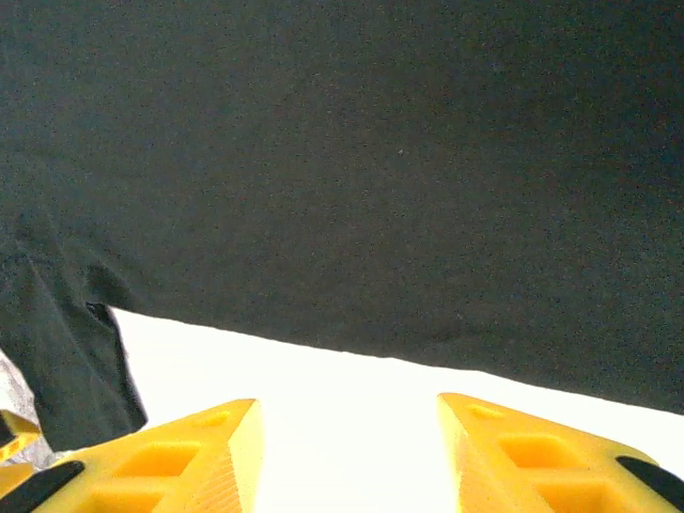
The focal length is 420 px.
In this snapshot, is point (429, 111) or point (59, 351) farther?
point (59, 351)

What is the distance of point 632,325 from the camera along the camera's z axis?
14.9 cm

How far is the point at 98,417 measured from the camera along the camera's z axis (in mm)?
370

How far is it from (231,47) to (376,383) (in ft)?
0.621

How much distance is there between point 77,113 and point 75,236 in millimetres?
96

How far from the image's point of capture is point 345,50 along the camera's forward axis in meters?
0.185

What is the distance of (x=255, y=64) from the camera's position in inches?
8.32

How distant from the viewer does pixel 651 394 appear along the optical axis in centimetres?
14.9

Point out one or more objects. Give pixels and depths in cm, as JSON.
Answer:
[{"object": "hem", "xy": [355, 344], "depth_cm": 21.3}]

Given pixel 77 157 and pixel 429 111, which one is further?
pixel 77 157

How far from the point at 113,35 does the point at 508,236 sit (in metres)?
0.268

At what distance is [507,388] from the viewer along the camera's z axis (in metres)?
0.177

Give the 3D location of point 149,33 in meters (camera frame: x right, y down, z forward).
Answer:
(-0.116, -0.133, 0.246)

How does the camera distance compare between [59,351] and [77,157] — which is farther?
[59,351]

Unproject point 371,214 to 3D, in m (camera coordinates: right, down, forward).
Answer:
(0.013, -0.020, 0.194)

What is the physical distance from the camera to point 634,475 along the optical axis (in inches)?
2.29

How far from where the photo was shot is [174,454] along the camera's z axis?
2.82 inches

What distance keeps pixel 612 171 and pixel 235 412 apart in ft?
0.470
